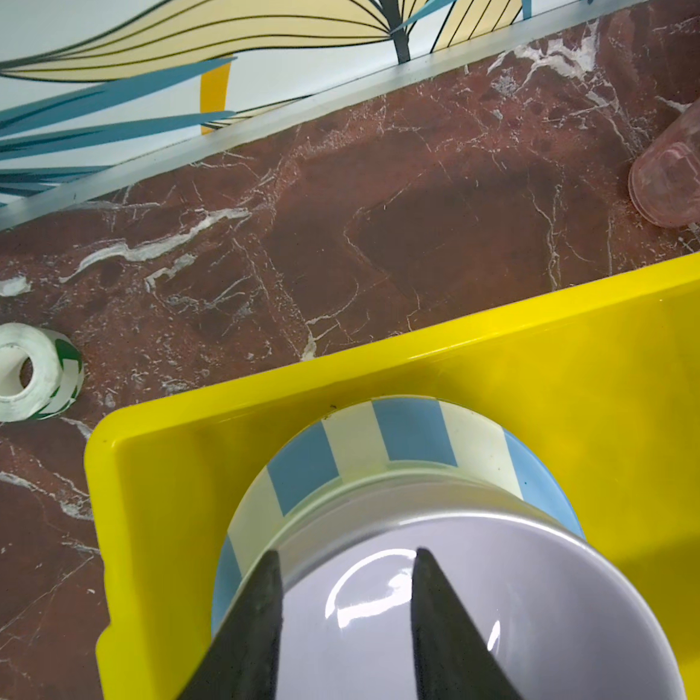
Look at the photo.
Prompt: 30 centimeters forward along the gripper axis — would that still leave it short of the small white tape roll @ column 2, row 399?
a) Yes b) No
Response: b

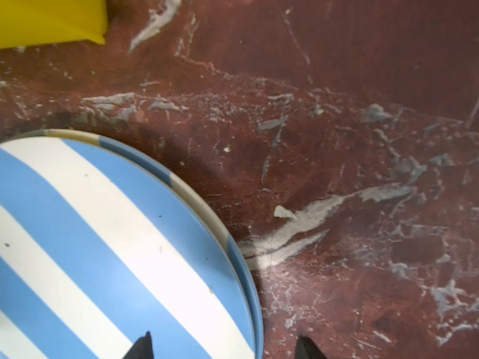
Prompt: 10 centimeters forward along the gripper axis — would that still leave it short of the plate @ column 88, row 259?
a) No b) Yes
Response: a

